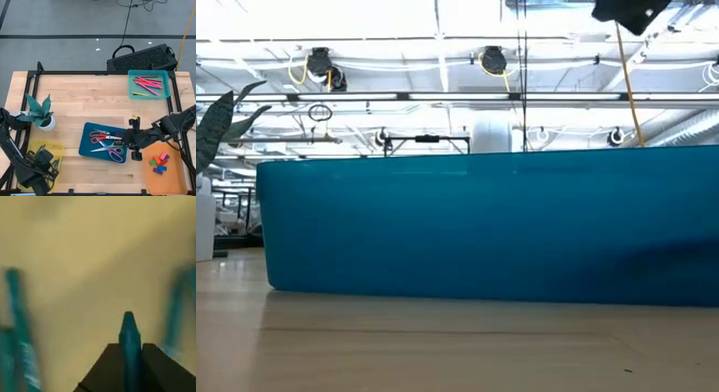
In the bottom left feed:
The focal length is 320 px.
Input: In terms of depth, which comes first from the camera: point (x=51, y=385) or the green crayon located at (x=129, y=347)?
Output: the green crayon located at (x=129, y=347)
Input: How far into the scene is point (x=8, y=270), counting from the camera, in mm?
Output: 176 mm
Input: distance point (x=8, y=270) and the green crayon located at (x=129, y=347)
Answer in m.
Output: 0.101 m
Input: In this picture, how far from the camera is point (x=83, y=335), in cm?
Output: 17.5 cm
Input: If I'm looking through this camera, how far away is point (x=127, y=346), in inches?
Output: 3.9 in
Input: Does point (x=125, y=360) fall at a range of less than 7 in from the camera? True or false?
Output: true
